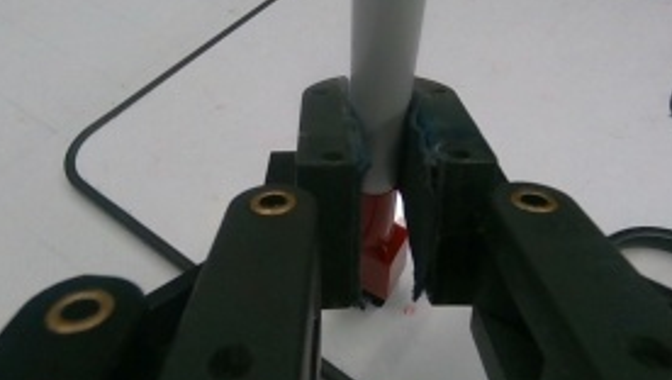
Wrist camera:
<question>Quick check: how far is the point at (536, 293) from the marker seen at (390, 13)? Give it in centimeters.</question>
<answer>4.9 centimetres.</answer>
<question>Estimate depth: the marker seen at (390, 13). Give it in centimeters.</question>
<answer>8.4 centimetres.</answer>
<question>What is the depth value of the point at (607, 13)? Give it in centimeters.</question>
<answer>20.5 centimetres.</answer>
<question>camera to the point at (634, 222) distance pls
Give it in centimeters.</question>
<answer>14.5 centimetres.</answer>
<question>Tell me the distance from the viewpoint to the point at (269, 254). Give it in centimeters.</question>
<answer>6.5 centimetres.</answer>
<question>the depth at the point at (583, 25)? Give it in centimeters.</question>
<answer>20.2 centimetres.</answer>
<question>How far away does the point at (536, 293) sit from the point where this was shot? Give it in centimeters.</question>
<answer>6.1 centimetres.</answer>
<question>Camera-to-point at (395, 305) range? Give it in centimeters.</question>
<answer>13.6 centimetres.</answer>
